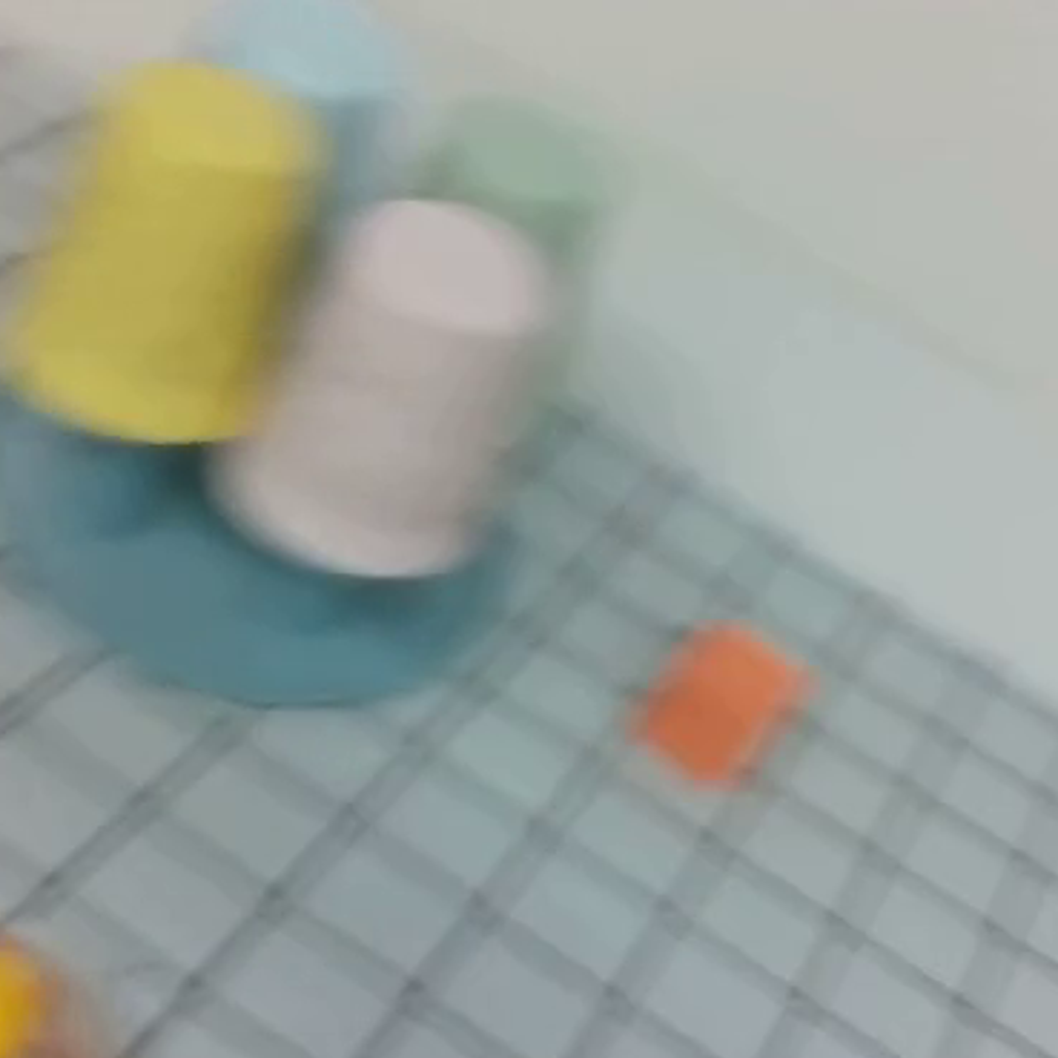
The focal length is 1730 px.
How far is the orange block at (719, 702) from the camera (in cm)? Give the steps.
True size: about 4.8 cm
Opposite edges: (674, 762), (764, 643)
Size in pixels = sqrt((764 - 674)^2 + (762 - 643)^2) = 149 px
Depth = focal length * true size / size in pixels = 1730 * 4.8 / 149 = 55.7 cm
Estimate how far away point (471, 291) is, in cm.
43.9
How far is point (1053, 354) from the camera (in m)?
0.578
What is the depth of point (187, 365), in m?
0.458
